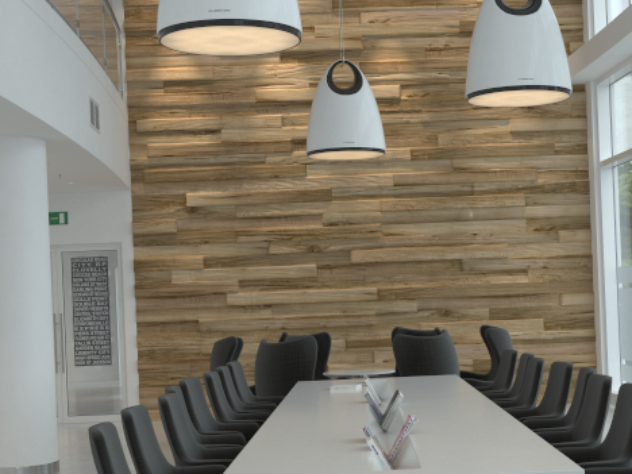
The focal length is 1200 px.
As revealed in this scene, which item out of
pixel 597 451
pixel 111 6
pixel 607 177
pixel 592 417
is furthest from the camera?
pixel 111 6

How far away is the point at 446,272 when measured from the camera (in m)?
16.0

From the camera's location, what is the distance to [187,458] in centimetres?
663

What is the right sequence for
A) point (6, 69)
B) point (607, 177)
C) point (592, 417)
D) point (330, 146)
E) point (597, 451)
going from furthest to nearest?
point (607, 177), point (330, 146), point (6, 69), point (592, 417), point (597, 451)

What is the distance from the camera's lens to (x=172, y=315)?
16.2 meters

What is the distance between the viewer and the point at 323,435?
650 cm

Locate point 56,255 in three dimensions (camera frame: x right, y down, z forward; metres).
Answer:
(-3.46, 0.27, 16.50)

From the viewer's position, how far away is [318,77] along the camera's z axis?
16.2 m

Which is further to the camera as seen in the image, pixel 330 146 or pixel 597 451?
pixel 330 146

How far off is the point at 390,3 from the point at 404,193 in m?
2.55

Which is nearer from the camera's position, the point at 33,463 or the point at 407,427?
the point at 407,427

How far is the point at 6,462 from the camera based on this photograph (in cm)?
1103

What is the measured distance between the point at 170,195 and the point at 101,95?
2941 millimetres

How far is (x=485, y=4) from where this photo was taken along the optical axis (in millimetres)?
9763

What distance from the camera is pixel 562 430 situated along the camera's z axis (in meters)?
7.28

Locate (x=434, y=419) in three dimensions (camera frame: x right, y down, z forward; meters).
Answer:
(0.70, 1.09, 7.09)

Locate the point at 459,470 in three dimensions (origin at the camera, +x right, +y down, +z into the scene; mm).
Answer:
(594, 968, 4890)

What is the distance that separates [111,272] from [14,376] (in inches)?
214

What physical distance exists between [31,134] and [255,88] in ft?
18.0

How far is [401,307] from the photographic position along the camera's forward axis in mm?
16009

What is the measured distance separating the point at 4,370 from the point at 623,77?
8441 mm

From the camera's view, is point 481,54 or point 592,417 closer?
point 592,417

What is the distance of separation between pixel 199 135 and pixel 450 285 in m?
3.91
